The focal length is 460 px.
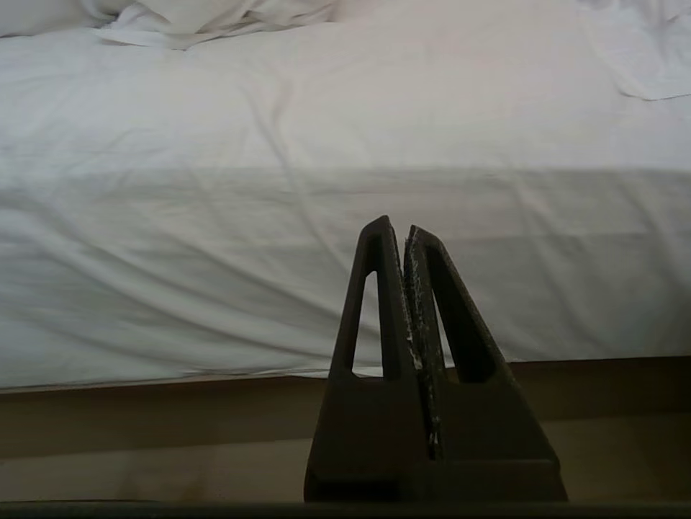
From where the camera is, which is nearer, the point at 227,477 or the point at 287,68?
the point at 287,68

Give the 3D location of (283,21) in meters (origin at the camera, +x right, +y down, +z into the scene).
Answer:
(-0.072, -0.277, 0.549)

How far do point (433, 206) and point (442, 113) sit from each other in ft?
0.266

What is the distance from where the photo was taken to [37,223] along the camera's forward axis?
39.0cm

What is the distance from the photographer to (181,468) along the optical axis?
2.424 feet

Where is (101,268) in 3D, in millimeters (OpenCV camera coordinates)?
(-207, 8, 406)

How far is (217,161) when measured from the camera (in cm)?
37.4

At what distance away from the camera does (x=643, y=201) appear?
0.363 m

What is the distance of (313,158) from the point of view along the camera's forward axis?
0.368 meters

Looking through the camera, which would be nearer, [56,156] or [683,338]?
[56,156]

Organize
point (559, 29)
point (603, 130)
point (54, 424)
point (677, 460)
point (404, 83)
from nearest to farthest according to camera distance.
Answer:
point (603, 130)
point (404, 83)
point (559, 29)
point (677, 460)
point (54, 424)

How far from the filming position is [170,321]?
0.443 m

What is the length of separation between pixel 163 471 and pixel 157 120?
0.579 metres

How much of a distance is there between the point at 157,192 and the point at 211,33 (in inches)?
9.92

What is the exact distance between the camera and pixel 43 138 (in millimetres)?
384

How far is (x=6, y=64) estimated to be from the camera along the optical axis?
493 millimetres

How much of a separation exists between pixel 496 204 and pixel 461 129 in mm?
67

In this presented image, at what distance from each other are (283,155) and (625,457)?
2.263ft

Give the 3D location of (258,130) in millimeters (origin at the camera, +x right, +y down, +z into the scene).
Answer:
(-71, -105, 383)

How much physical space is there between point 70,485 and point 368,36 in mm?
780

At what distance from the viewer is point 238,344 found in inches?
18.16

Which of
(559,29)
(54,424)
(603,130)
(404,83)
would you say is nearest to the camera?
(603,130)

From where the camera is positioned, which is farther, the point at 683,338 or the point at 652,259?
the point at 683,338
